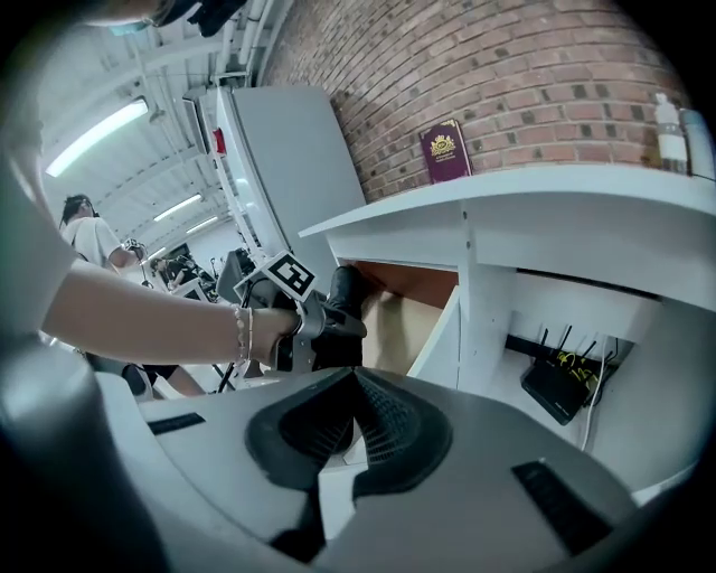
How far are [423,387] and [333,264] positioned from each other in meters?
0.793

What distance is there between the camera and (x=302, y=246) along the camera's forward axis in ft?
2.410

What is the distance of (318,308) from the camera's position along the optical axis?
20.8cm

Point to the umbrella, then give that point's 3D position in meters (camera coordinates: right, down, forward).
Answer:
(341,292), at (-0.032, 0.013, 0.338)

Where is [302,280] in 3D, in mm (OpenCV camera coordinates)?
(-71, -7, 212)

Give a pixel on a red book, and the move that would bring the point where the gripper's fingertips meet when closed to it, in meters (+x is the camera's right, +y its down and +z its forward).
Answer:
(445, 151), offset (0.317, -0.527, 0.358)

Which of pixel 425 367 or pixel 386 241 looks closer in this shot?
pixel 425 367

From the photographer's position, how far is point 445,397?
6.8 centimetres

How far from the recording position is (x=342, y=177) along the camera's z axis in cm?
77.8

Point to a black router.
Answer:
(555, 387)

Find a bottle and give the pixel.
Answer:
(667, 129)

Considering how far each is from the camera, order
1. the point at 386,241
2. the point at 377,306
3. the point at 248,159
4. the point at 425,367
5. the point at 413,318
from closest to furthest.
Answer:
1. the point at 425,367
2. the point at 386,241
3. the point at 413,318
4. the point at 377,306
5. the point at 248,159

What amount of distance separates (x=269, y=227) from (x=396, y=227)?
0.655 metres

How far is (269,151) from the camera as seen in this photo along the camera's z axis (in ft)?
1.836

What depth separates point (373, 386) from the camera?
0.281 ft

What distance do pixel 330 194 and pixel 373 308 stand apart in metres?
0.619

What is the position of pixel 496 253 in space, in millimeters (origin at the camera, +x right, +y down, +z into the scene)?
(144, -34, 146)

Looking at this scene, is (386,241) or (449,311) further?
(386,241)

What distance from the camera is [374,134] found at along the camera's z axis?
0.668 m

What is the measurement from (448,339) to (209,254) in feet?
21.309

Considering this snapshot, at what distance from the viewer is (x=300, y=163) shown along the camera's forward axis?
0.647 m
